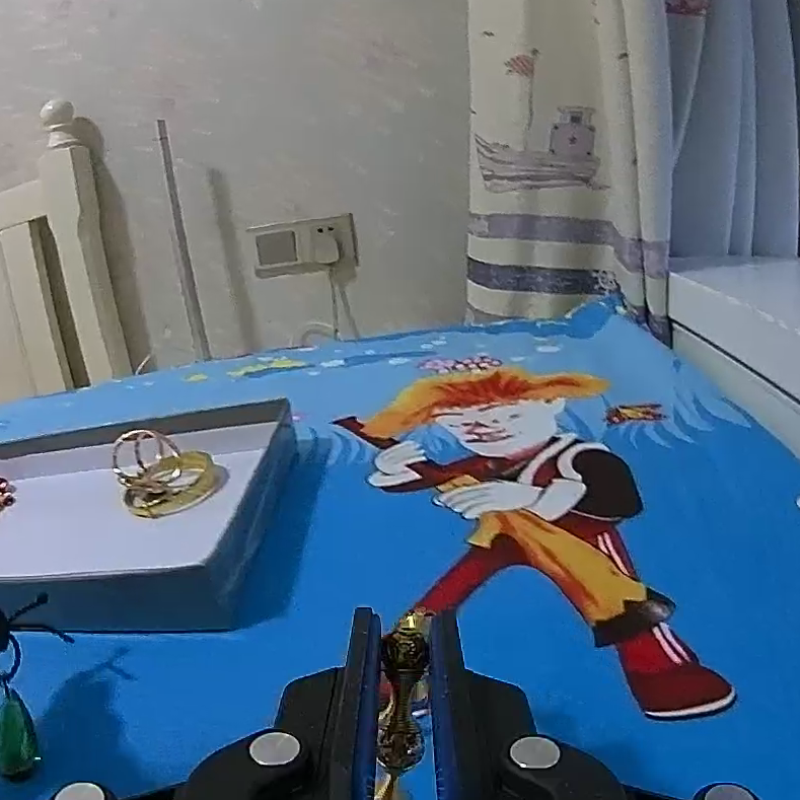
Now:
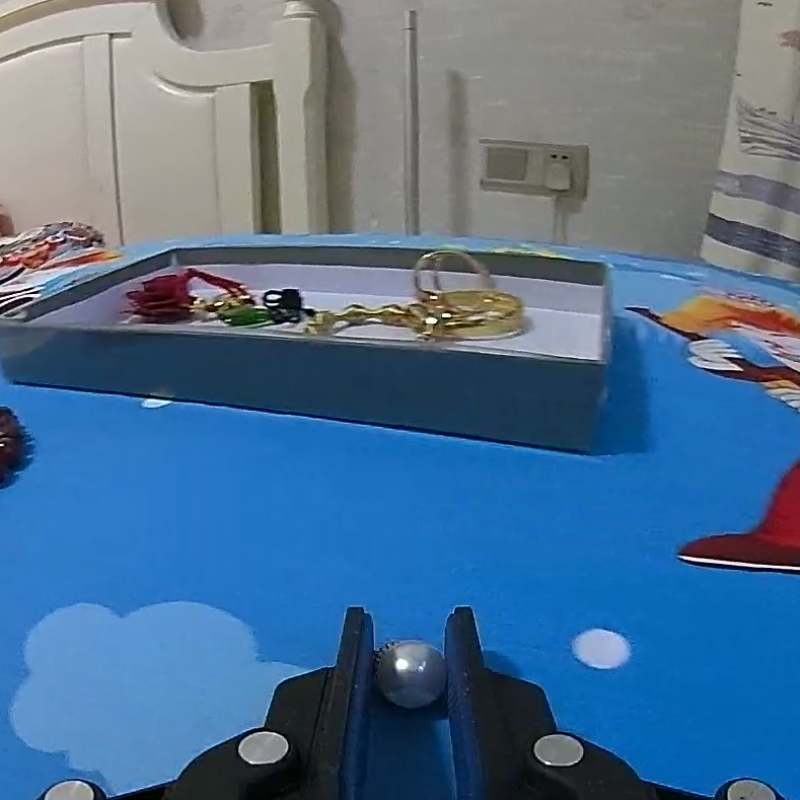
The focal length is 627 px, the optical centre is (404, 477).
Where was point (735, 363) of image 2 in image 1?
[416, 469]
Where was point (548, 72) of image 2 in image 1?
[300, 148]
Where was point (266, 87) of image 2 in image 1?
[42, 223]
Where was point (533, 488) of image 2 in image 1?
[177, 676]
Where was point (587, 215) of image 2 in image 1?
[362, 280]
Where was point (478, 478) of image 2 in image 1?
[139, 674]
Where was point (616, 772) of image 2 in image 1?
on the gripper
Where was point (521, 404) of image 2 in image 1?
[163, 604]
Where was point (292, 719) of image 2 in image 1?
on the gripper
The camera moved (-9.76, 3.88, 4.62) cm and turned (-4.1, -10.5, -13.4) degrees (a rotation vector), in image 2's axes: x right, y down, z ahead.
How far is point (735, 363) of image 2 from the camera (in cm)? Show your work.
Same point in image 1: (416, 469)
Lens distortion: too large to triangulate
Estimated depth ~ 28.6 cm
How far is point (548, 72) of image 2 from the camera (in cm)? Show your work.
Same point in image 1: (300, 148)
Lens distortion: too large to triangulate
Estimated depth ~ 82.4 cm
